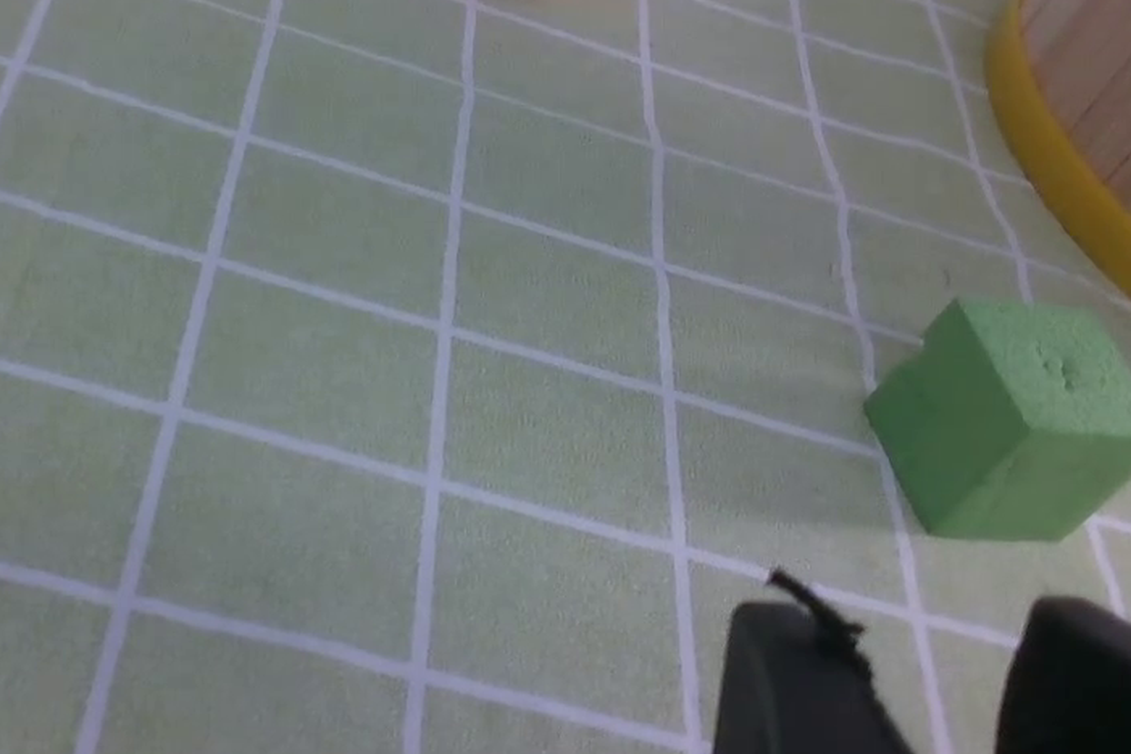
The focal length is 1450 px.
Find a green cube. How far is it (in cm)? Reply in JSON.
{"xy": [1017, 425], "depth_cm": 26.9}
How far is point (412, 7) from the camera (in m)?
0.360
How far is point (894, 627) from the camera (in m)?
0.268
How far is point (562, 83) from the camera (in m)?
0.357
